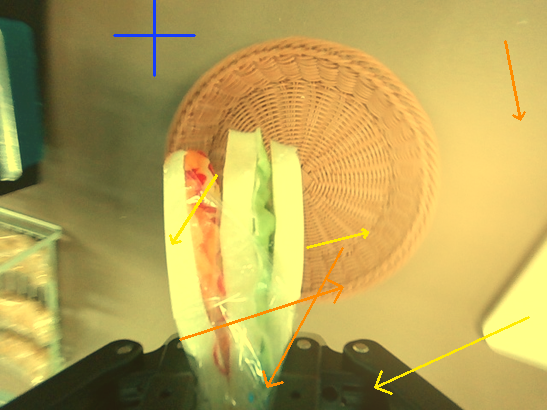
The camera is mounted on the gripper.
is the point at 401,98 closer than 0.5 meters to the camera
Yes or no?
yes
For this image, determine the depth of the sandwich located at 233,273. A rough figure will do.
0.11 meters
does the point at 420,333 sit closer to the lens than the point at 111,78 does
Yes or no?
no
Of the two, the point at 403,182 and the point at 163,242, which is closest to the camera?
the point at 403,182
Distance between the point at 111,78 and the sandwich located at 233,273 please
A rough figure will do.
0.39 meters
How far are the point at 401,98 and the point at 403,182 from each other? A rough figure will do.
0.09 meters
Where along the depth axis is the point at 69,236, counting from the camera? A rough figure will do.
0.51 meters
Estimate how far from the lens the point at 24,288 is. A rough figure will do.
0.54 meters
